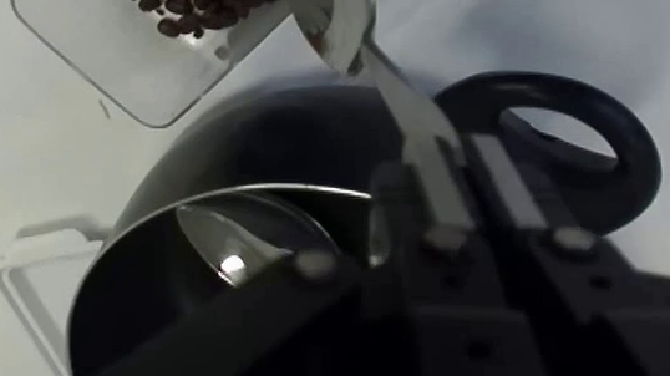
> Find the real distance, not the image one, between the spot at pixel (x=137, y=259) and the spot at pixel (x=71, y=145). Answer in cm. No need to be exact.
8
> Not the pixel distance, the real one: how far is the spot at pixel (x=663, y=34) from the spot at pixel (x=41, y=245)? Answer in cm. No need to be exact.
36
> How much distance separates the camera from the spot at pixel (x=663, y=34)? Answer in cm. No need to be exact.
39
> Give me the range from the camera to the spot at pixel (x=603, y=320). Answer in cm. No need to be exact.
11
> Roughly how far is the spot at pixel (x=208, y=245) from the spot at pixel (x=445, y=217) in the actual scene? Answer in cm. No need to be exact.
37
